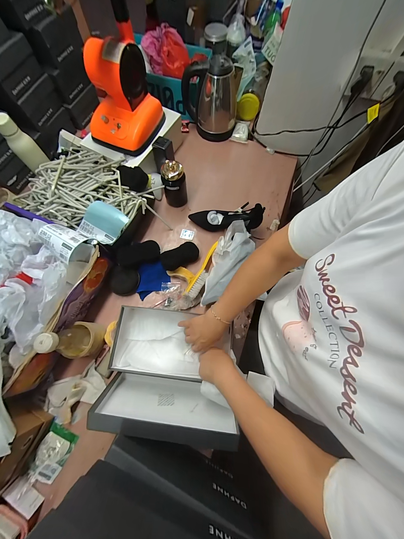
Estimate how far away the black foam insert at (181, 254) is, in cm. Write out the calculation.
Edges: (161, 264), (198, 248)
Actual size parallel to the image plane ≈ 12.9 cm
Apparent size = √((198 - 161)² + (264 - 248)²) = 40 px
Focal length ≈ 200 px
Distance = focal length · actual size / apparent size = 200 · 12.9 / 40 = 64.5 cm
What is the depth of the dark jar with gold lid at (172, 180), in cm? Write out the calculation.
Edges: (171, 160), (176, 208)
Actual size parallel to the image plane ≈ 15.8 cm
Apparent size = √((176 - 171)² + (208 - 160)²) = 48 px
Distance = focal length · actual size / apparent size = 200 · 15.8 / 48 = 65.8 cm
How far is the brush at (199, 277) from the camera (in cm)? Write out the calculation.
Edges: (217, 243), (187, 295)
Actual size parallel to the image plane ≈ 19.0 cm
Apparent size = √((217 - 187)² + (295 - 243)²) = 60 px
Distance = focal length · actual size / apparent size = 200 · 19.0 / 60 = 63.3 cm
